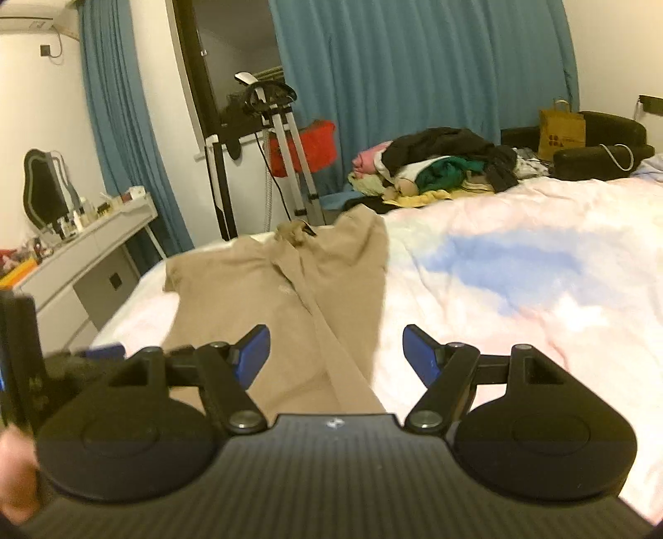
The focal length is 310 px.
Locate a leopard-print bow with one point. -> No leopard-print bow in view.
Give the pixel coordinates of any shirt. -> (290, 299)
How far apart, point to point, are pixel (433, 12) and pixel (277, 59), in feet? A rough figure will do. Leave out the unit. -> 3
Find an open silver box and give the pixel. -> Not in view.
